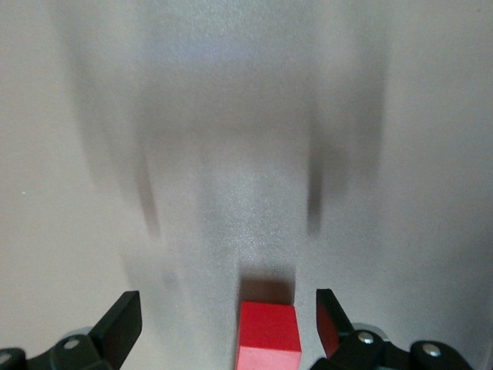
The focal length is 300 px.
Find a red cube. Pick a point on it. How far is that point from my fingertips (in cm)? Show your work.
Where the fingertips would meet: at (228, 294), depth ≈ 16.4 cm
Red cube: at (269, 346), depth ≈ 16.5 cm
Forward = object depth − fingertip depth = 16.5 − 16.4 = 0.1 cm
Right of the fingertips ≈ 2.3 cm
Down from the fingertips ≈ 2.9 cm
Straight-line distance = √(forward² + right² + down²) = √(0.1² + 2.3² + 2.9²) = 3.7 cm
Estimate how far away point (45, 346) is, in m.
0.215
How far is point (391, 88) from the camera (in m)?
0.146
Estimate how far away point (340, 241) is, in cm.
18.0
